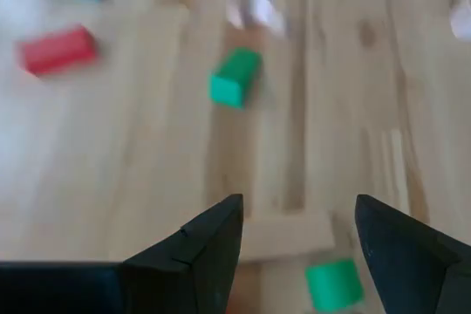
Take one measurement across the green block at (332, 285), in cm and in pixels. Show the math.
Actual span ≈ 3.9 cm
Edges: (309, 292), (359, 279)
Span in pixels = √((359 − 309)² + (292 − 279)²) = 52 px
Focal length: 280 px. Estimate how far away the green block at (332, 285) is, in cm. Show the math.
Distance from the camera = focal length × actual span / span in pixels = 280 × 3.9 / 52 = 21.0 cm
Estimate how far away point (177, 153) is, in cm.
24.8
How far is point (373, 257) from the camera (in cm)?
9.1
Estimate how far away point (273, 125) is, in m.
0.261
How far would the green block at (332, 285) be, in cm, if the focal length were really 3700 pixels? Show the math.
Distance from the camera = focal length × actual span / span in pixels = 3700 × 3.9 / 52 = 277.5 cm
